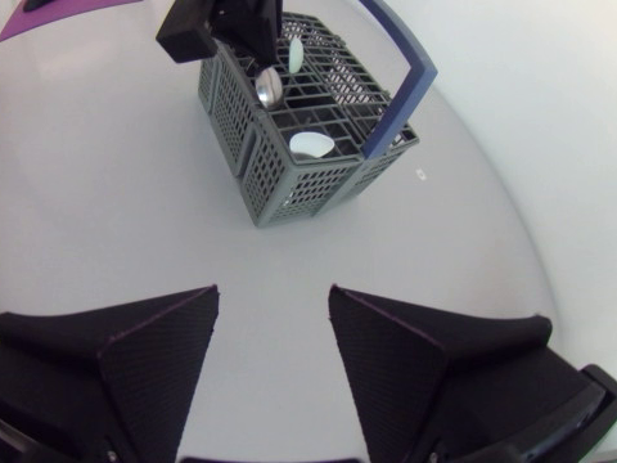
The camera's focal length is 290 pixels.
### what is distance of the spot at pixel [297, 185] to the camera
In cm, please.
23.0

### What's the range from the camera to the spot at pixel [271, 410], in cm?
23.3

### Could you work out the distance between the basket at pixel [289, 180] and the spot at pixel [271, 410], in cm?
20.6

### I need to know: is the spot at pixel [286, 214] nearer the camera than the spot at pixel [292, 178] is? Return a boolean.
False

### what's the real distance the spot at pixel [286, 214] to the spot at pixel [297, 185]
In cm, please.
5.6

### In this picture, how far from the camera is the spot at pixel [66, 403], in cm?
3.4

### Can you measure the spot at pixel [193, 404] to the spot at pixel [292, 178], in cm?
21.1

